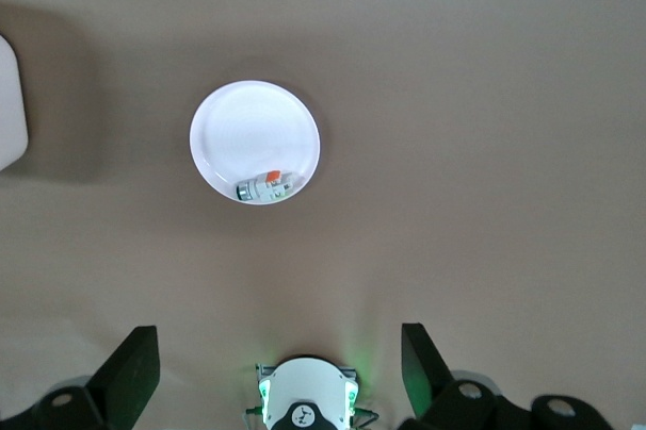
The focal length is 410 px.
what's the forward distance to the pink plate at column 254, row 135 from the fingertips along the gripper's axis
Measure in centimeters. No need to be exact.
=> approx. 44cm
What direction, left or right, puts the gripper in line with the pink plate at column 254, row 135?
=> left
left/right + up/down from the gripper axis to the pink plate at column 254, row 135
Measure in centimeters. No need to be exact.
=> 6cm to the left; 7cm up
